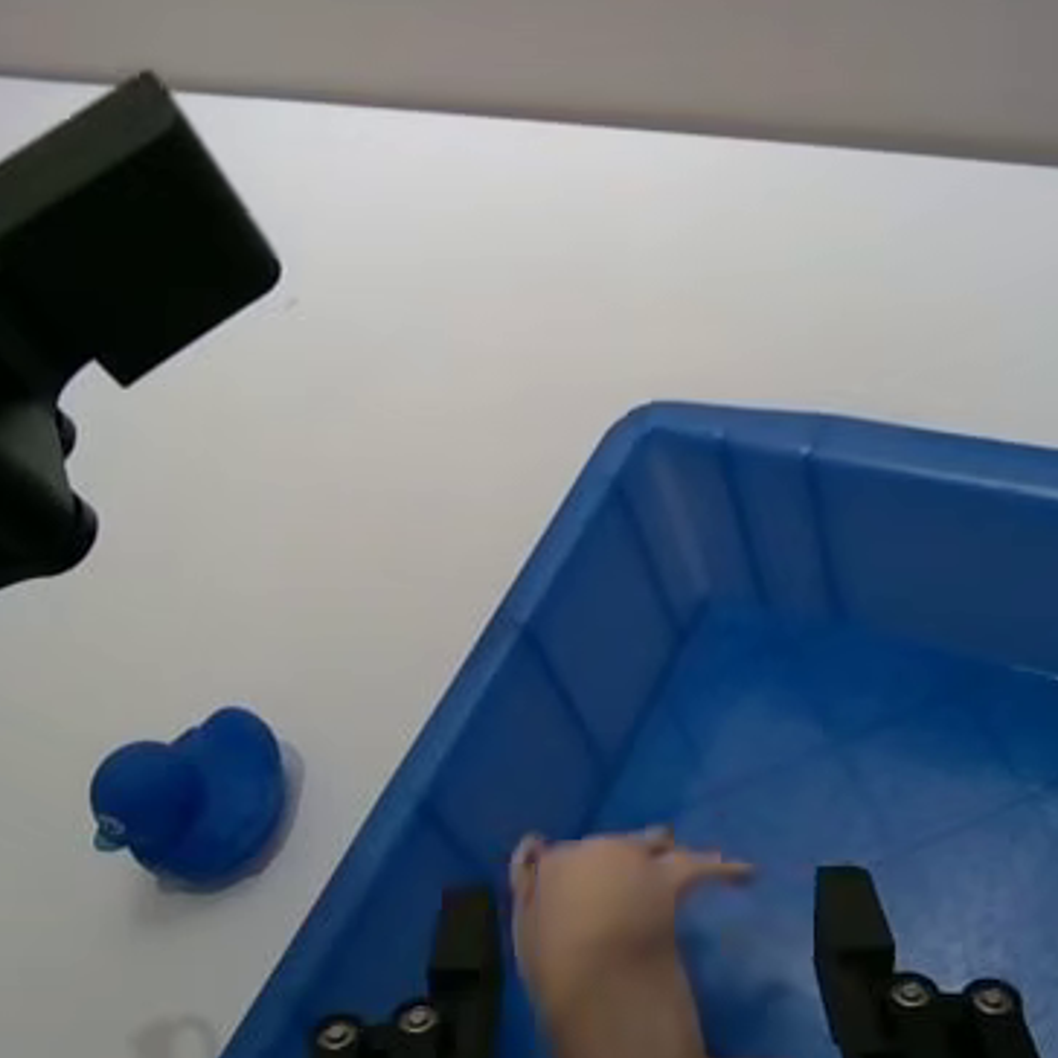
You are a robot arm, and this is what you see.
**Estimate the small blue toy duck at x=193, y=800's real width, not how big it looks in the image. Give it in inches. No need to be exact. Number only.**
2

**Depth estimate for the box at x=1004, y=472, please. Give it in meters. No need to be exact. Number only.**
0.25

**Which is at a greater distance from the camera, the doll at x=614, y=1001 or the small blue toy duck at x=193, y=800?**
small blue toy duck

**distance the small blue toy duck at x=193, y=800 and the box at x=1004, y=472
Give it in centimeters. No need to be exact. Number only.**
22

